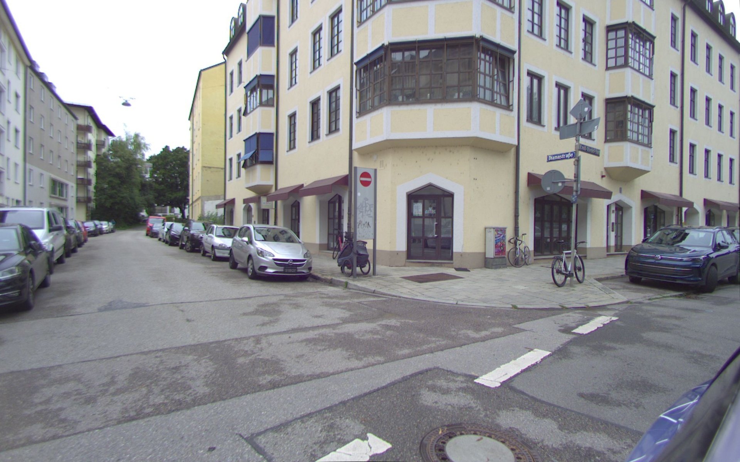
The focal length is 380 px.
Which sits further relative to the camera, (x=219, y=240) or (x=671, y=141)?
(x=671, y=141)

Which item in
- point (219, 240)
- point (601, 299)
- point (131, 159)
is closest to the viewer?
point (601, 299)

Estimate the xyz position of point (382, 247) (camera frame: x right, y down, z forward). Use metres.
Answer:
(0.58, 0.70, 13.11)

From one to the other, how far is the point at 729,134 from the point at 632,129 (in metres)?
16.7

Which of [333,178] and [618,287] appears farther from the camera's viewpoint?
[333,178]

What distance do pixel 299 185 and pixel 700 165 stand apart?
25012mm

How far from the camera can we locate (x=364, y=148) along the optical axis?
13.7m

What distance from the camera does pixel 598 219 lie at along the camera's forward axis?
1678cm

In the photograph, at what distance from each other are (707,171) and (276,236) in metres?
28.2

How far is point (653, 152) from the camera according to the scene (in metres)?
18.1

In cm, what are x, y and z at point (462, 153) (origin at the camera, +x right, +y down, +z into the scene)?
(311, -224, 1220)

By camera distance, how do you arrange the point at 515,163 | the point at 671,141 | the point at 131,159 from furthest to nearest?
1. the point at 131,159
2. the point at 671,141
3. the point at 515,163

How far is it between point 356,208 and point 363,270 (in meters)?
1.74

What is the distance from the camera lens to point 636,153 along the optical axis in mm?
17099

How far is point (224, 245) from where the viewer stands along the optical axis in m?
14.8

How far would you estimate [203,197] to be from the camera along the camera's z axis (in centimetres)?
3977

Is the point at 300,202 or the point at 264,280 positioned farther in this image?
the point at 300,202

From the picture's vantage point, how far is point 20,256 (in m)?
6.25

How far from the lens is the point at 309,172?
1798 cm

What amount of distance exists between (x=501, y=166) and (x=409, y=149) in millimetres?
3307

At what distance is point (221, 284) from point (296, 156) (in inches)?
441

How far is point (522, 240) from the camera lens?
13692 mm

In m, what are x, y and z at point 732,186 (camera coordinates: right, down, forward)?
(26.45, -2.79, 27.57)
